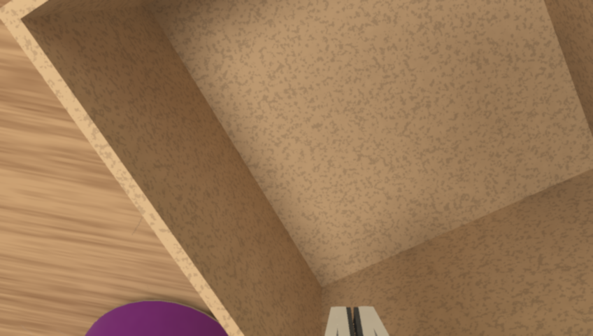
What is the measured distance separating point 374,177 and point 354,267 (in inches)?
1.75

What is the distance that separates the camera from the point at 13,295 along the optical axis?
23.4cm

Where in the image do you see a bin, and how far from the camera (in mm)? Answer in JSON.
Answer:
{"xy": [345, 152], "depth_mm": 197}

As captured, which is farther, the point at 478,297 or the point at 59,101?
the point at 59,101

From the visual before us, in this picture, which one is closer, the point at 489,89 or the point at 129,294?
the point at 489,89

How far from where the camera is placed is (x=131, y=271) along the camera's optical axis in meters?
0.226

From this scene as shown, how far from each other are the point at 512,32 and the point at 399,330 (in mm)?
117

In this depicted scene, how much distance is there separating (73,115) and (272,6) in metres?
0.093

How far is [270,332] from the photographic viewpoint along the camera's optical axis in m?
0.147

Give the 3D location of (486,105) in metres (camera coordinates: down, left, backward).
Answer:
(-0.025, -0.074, -0.188)

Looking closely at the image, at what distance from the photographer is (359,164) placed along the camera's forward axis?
199 mm

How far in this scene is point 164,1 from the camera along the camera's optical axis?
0.589ft

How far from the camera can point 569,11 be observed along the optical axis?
0.159m

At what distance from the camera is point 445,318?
6.47 inches

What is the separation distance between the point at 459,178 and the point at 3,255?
0.691ft

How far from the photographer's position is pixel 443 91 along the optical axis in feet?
0.613

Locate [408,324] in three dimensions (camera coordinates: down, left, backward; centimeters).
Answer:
(5.6, -4.0, -17.1)

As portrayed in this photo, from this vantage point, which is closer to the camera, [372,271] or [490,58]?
[490,58]
